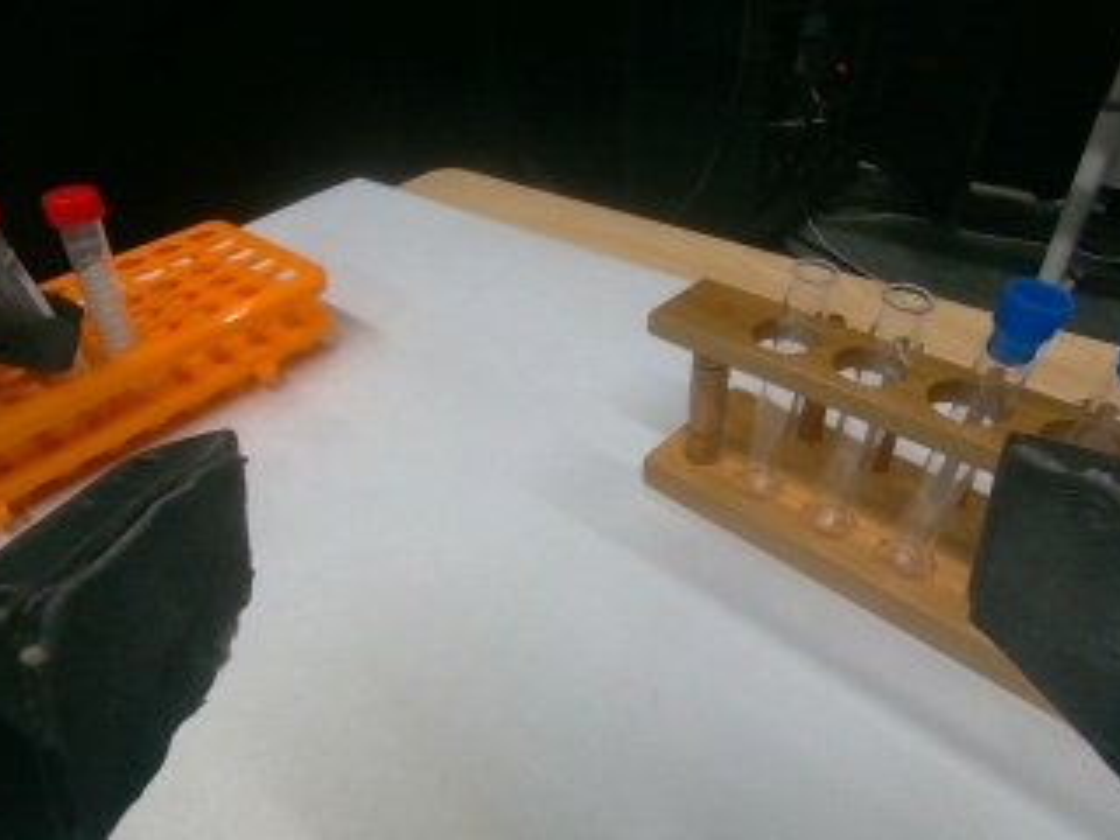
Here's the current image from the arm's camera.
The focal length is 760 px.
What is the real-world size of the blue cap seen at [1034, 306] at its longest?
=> Around 0.022 metres long.
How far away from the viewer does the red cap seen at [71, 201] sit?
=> Estimated at 0.306 metres.
